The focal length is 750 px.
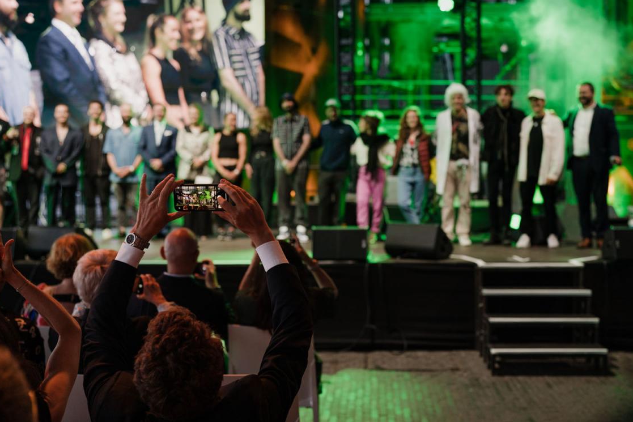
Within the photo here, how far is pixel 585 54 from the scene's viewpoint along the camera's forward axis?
11.9 m

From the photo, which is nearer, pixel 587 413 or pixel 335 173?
pixel 587 413

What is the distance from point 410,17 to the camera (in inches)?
581

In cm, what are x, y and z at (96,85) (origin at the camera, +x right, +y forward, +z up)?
(-307, 1056, 176)

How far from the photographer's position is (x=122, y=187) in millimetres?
8737

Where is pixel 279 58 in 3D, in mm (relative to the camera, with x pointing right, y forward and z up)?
(-547, 11224, 2270)

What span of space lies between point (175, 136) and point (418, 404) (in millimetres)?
4817

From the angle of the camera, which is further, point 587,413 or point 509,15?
point 509,15

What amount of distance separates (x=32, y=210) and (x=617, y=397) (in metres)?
6.31

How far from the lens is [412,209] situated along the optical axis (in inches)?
317

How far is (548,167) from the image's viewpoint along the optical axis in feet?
24.4

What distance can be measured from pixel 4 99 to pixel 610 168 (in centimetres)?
789

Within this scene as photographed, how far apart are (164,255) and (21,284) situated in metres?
1.64

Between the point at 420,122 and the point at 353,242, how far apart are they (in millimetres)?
2260

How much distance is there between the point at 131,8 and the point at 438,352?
7041 mm

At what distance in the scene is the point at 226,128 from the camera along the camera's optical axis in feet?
27.5

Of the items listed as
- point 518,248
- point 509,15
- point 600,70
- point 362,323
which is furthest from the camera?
point 509,15

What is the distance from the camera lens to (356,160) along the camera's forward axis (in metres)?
9.28

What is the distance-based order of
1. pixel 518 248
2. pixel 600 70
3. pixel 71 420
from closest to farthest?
pixel 71 420, pixel 518 248, pixel 600 70

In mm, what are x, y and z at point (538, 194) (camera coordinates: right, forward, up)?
(2962, 10079, 226)

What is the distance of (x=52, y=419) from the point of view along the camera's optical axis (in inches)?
68.7

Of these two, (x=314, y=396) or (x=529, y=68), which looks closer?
(x=314, y=396)

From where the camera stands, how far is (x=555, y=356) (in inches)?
220
